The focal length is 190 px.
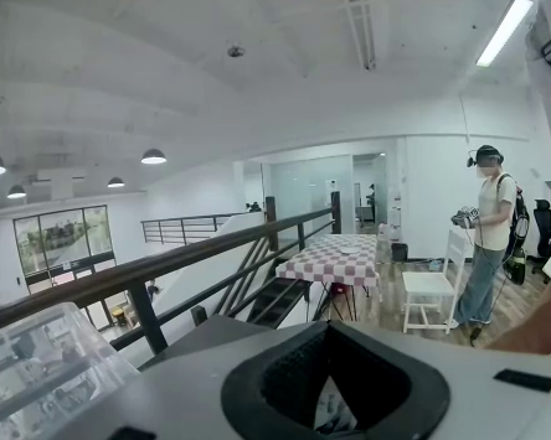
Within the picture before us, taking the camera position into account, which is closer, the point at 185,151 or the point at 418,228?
the point at 418,228

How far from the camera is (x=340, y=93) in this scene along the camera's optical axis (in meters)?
2.67

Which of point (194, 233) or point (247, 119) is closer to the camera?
point (247, 119)

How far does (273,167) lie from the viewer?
5.27m

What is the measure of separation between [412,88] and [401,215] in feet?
7.57

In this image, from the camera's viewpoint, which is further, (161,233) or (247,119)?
(161,233)

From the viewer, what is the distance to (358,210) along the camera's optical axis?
4.54m

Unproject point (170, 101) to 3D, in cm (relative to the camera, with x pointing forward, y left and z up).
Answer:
(349.7, 228.1, 242.4)

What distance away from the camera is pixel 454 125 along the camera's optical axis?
5.995 ft

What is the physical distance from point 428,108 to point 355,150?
2.10m

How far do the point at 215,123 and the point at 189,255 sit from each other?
4.12m

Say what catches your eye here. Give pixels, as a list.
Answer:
- person (490, 234)

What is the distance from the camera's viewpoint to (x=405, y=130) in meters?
2.28

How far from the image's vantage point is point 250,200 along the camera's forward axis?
18.118 feet

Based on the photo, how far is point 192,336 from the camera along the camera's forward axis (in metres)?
0.59

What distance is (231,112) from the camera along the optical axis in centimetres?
377.3

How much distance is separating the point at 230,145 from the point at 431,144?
149.45 inches

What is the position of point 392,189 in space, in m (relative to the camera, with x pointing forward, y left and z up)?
(3.534, -2.519, 0.711)
